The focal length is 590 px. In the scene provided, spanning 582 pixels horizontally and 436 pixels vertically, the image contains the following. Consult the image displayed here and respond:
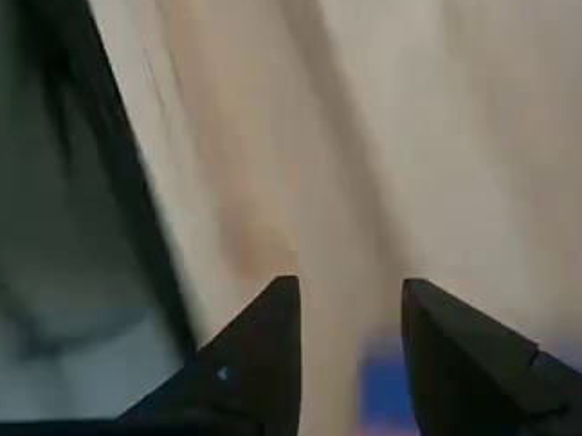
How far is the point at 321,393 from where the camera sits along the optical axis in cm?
20.9

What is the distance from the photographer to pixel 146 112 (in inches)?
8.98

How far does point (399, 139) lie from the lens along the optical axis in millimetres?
174

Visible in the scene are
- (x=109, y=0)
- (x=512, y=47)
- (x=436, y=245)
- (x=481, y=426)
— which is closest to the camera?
(x=481, y=426)

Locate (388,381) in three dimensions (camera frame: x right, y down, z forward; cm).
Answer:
(3.2, 5.3, 19.0)

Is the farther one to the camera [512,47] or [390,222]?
[390,222]

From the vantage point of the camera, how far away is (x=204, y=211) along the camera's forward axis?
222 mm

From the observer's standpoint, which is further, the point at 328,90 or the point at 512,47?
the point at 328,90

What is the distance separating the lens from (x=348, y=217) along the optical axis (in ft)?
0.618

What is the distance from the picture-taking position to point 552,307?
0.523 feet

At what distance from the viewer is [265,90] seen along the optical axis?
19.6 centimetres

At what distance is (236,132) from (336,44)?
1.92 inches

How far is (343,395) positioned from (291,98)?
0.103m

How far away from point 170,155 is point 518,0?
134 mm

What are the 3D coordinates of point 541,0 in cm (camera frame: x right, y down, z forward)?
(6.4, -5.5, 14.5)

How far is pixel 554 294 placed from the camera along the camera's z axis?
15.8 centimetres

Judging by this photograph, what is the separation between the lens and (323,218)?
19.4 centimetres

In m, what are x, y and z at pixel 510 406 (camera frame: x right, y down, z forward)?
(0.024, 0.021, 0.064)

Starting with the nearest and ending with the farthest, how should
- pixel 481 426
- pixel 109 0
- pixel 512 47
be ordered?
pixel 481 426
pixel 512 47
pixel 109 0

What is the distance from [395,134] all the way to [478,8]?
0.137 feet

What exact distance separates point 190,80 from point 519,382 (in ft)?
0.568

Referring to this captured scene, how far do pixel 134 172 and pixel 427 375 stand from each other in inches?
6.93

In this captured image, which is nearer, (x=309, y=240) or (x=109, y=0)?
(x=309, y=240)
